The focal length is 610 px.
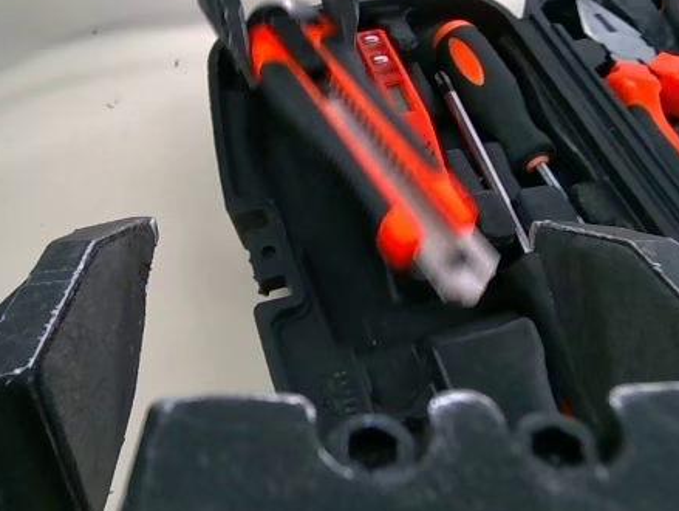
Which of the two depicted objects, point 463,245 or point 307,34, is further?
point 307,34

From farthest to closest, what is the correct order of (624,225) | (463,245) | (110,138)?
1. (110,138)
2. (624,225)
3. (463,245)

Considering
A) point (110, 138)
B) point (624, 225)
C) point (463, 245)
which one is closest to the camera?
point (463, 245)

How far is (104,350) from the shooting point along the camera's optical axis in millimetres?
76

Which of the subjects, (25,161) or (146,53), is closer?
(25,161)

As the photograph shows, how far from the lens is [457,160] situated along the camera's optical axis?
9.38 inches

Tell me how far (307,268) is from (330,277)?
0.014 m

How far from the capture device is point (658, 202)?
222mm

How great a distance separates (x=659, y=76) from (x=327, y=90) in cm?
14.6

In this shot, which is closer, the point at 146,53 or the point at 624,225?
the point at 624,225

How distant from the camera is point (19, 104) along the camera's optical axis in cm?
26.7

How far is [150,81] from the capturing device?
27.9 cm

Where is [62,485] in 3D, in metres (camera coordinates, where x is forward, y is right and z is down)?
(0.065, -0.029, 0.024)

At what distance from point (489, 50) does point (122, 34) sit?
0.582ft

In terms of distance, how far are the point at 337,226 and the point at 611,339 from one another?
0.154 meters

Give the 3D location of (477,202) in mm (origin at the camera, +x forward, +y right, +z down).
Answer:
(222, 49, -19)

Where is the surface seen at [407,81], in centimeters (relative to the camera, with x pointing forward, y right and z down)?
(25.4, 2.8, -7.2)

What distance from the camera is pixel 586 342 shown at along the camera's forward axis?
90mm

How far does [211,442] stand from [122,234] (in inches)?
1.86

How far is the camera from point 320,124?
209 millimetres

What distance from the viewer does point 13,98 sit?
0.269 meters

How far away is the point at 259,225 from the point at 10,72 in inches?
6.46

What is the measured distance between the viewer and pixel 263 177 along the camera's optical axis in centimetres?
22.8
